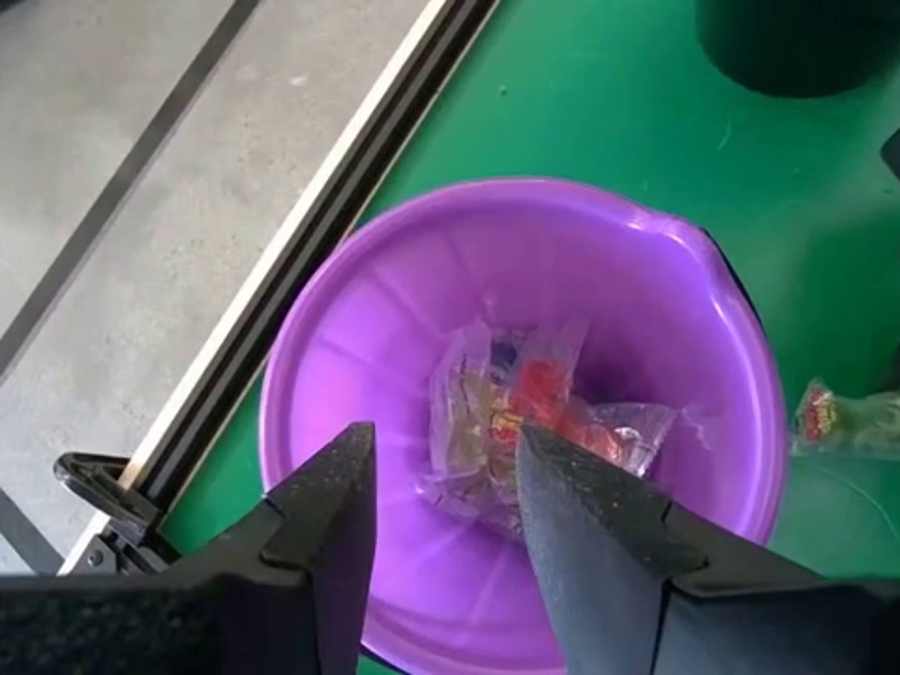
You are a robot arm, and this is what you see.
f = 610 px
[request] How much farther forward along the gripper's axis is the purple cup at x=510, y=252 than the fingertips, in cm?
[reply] approx. 14.0 centimeters
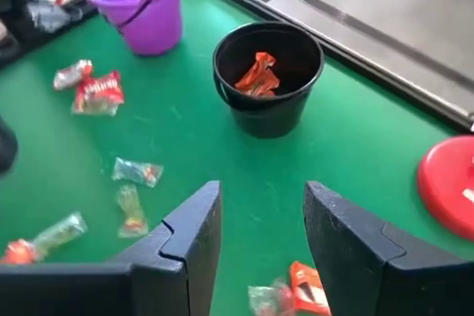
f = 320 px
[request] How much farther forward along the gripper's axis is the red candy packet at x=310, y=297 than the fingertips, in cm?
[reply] approx. 17.6 centimeters
